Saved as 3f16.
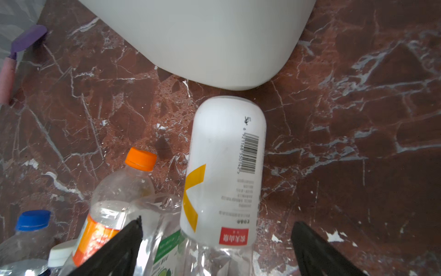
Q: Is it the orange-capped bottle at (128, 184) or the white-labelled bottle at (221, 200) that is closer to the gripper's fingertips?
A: The white-labelled bottle
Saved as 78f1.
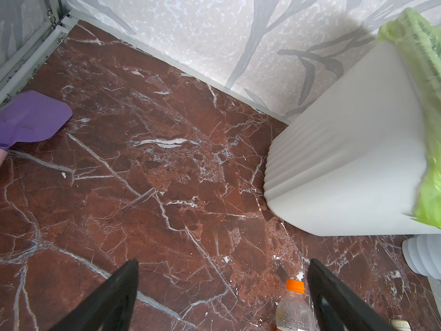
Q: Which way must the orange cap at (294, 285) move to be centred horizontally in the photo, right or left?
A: Left
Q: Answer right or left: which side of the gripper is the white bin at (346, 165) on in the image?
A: Right
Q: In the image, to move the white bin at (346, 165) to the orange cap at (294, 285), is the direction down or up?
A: Down
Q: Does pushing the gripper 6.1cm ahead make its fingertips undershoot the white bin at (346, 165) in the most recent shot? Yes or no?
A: Yes
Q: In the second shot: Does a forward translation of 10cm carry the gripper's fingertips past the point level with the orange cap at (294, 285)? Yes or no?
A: No
